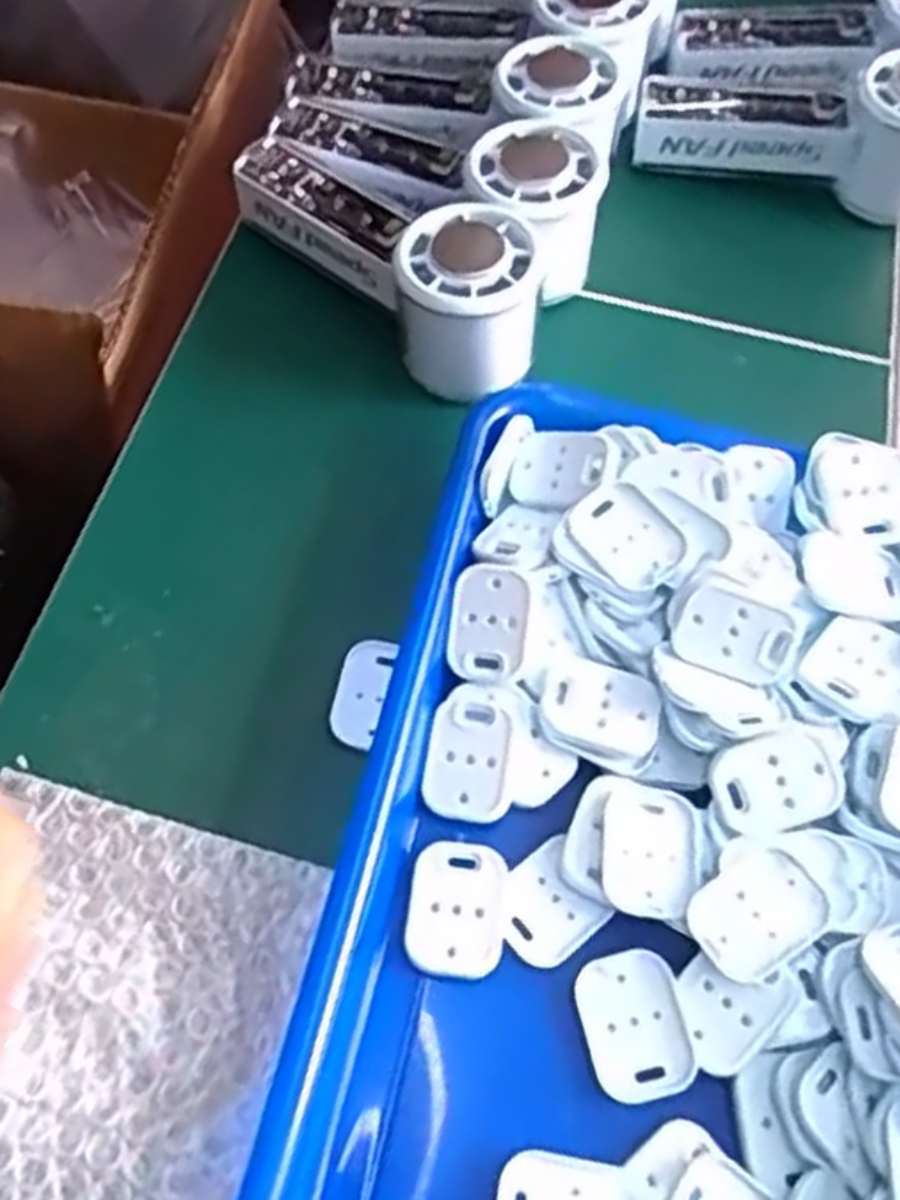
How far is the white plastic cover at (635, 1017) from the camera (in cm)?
33.6
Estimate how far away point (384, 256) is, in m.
0.444
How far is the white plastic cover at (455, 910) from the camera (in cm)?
35.2
